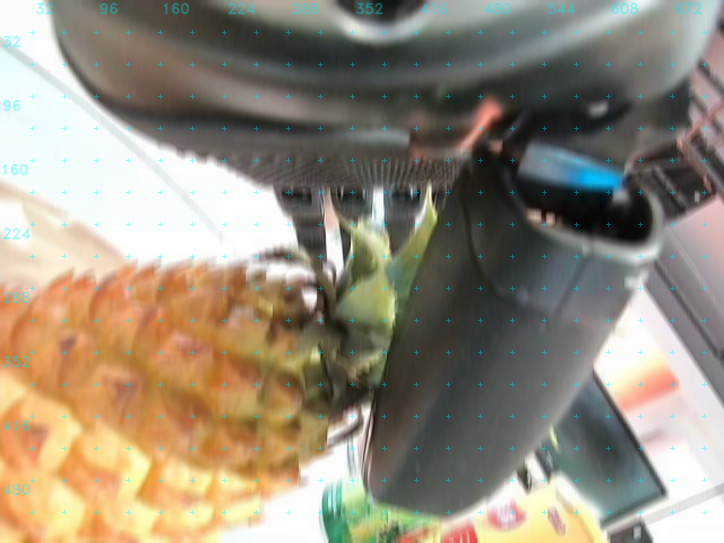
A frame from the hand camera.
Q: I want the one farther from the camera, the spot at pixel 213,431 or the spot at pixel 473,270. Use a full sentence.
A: Between the spot at pixel 213,431 and the spot at pixel 473,270, the object deeper in the scene is the spot at pixel 213,431.
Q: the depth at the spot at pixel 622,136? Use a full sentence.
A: Along the camera's viewing axis, the spot at pixel 622,136 is 52 millimetres out.
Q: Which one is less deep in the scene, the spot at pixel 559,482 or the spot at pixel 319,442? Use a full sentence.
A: Of the two, the spot at pixel 559,482 and the spot at pixel 319,442, the one nearest the camera is the spot at pixel 319,442.
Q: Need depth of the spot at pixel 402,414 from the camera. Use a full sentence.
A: The distance from the camera to the spot at pixel 402,414 is 71 millimetres.
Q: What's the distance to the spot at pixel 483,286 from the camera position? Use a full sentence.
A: The estimated depth of the spot at pixel 483,286 from the camera is 51 millimetres.
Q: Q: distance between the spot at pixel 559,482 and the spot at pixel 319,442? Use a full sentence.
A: The real-world distance between the spot at pixel 559,482 and the spot at pixel 319,442 is approximately 218 millimetres.
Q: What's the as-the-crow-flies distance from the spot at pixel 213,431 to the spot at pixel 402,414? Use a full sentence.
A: The spot at pixel 213,431 and the spot at pixel 402,414 are 44 millimetres apart.
